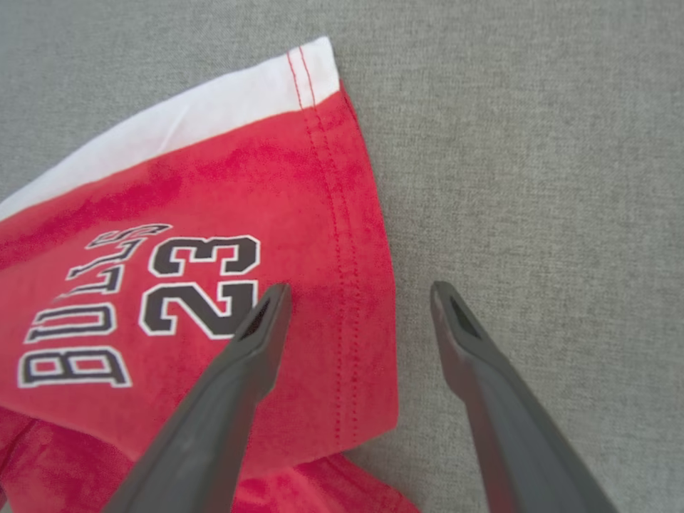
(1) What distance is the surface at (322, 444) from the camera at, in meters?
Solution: The z-distance from the camera to the surface at (322, 444) is 0.104 meters.
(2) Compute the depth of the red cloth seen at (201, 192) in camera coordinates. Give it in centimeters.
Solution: The depth of the red cloth seen at (201, 192) is 13.2 centimeters.
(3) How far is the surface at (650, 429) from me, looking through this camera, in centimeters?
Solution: The camera is separated from the surface at (650, 429) by 10.4 centimeters.
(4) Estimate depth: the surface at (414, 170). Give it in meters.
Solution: The z-distance from the camera to the surface at (414, 170) is 0.128 meters.
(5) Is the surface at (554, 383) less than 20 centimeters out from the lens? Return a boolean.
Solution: True
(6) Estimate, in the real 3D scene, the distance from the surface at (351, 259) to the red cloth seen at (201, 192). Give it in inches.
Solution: The segment joining the surface at (351, 259) and the red cloth seen at (201, 192) has a length of 2.4 inches.
